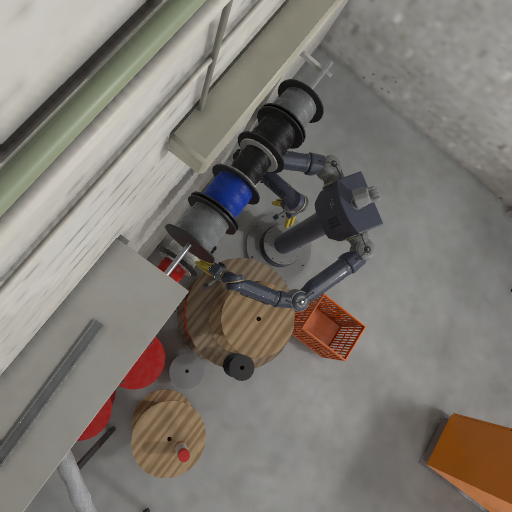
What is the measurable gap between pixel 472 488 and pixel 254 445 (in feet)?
5.11

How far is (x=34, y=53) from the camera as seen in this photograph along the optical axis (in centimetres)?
41.1

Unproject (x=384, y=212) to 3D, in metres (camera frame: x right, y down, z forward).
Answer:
(1.122, -0.380, 3.909)

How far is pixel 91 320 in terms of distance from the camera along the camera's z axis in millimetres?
1431

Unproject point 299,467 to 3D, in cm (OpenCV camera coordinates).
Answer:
(32.8, 159.5, 337.6)

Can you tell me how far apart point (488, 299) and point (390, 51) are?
2.33m

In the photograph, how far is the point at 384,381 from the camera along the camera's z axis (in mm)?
3666

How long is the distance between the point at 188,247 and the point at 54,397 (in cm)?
75.2

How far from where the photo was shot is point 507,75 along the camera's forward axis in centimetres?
319.9

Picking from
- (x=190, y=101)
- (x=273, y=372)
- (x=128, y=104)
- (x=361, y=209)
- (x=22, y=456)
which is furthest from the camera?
(x=273, y=372)

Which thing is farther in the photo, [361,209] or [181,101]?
[361,209]

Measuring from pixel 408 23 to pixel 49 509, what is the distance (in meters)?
4.20

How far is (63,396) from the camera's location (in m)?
1.38

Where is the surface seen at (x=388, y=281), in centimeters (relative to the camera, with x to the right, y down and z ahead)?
(113.0, 21.7, 381.6)

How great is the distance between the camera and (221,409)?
329.0cm

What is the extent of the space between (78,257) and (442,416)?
353.8cm

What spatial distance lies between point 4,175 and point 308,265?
3267 millimetres

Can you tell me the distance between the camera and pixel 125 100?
574 millimetres

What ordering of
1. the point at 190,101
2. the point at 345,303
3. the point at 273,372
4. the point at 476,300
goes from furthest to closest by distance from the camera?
1. the point at 476,300
2. the point at 345,303
3. the point at 273,372
4. the point at 190,101

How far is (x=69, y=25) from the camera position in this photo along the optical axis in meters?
0.43

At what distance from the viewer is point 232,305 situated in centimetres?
243.3

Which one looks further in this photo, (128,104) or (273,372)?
(273,372)
